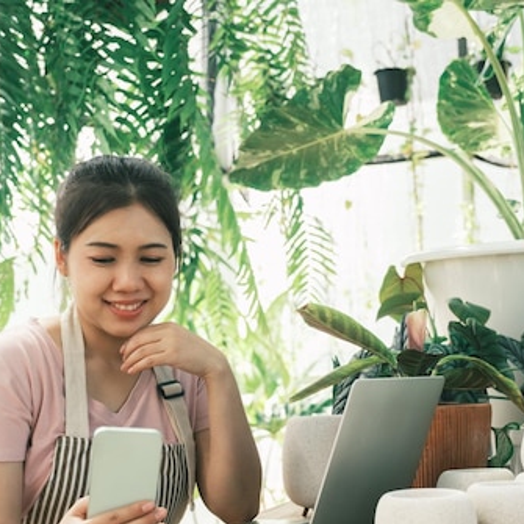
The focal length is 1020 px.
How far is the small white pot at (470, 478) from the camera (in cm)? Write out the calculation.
Edges: (437, 481), (514, 476)
Actual size ~ 8.4 cm
Size in the image = sqrt((514 - 437)**2 + (481 - 476)**2) = 77 px
Distance from the camera = focal length * actual size / size in the image = 1020 * 8.4 / 77 = 111.3 cm
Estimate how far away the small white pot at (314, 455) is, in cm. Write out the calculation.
Edges: (326, 413), (301, 508)
Actual size ~ 12.3 cm
Size in the image = sqrt((326 - 301)**2 + (508 - 413)**2) = 98 px
Distance from the camera = focal length * actual size / size in the image = 1020 * 12.3 / 98 = 128.0 cm
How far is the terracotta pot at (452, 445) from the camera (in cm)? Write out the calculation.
Edges: (436, 407), (436, 485)
Actual size ~ 9.5 cm
Size in the image = 485 - 407 = 78 px
Distance from the camera = focal length * actual size / size in the image = 1020 * 9.5 / 78 = 124.2 cm
